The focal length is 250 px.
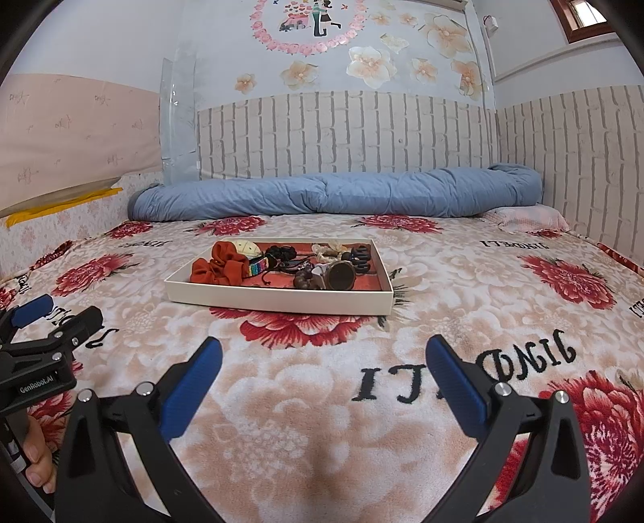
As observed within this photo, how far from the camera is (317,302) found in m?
0.306

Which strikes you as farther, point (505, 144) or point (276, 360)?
point (505, 144)

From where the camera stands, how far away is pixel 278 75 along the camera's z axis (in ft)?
3.562

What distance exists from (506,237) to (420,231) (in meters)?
0.312

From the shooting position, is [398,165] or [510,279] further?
[398,165]

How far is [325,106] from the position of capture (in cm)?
115.0

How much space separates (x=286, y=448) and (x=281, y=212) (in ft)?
2.883

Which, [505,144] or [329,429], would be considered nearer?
[329,429]

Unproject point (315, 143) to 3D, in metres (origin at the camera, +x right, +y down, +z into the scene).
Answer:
(-0.039, -0.650, 1.231)

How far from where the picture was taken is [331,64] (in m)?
1.047

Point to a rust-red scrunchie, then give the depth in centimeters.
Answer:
(219,266), 36.1 centimeters

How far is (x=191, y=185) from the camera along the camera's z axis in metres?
0.998

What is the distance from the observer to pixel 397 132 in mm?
1173

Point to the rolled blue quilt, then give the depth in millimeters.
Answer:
[334,193], 908 millimeters

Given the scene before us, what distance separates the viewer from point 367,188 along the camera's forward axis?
2.983 feet

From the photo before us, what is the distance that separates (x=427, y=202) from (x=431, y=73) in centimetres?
90.6

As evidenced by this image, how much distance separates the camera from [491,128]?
3.532 ft

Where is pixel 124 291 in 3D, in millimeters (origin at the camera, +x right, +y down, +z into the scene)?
(-371, 52, 351)

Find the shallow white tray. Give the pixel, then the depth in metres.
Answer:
(278,300), 0.309 metres

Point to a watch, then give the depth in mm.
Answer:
(340, 276), 331 mm

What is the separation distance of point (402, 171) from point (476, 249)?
2.855 feet
